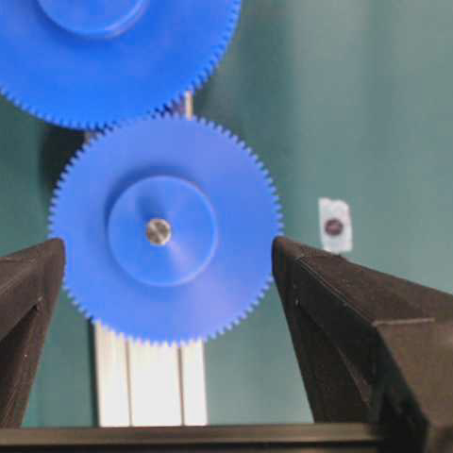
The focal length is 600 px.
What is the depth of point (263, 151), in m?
0.36
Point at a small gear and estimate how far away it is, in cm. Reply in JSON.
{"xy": [167, 212], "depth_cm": 30.3}
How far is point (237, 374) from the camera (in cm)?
36.5
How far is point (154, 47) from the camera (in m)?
0.32
